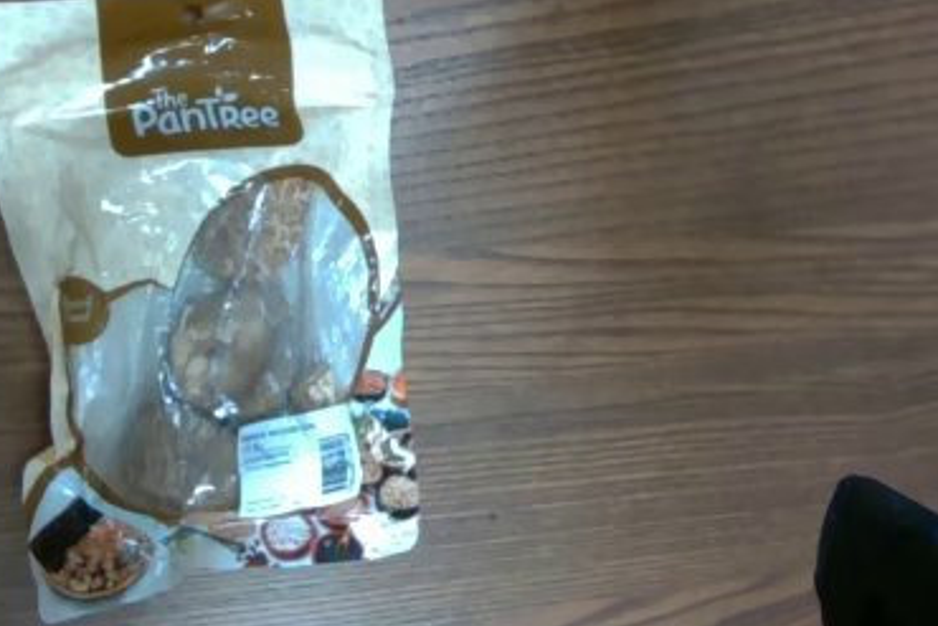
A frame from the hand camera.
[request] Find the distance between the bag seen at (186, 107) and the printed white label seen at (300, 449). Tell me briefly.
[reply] Roughly 13.4 centimetres in a straight line.
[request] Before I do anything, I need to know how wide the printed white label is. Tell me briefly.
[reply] Close to 4.6 centimetres.
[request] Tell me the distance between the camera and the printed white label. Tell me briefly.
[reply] About 31.3 centimetres.
